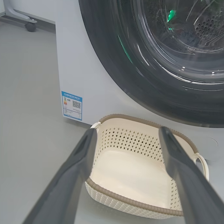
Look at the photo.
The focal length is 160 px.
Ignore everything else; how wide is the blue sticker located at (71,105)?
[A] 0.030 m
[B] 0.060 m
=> [B]
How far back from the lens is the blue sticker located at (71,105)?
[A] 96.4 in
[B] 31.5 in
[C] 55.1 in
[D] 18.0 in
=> [D]
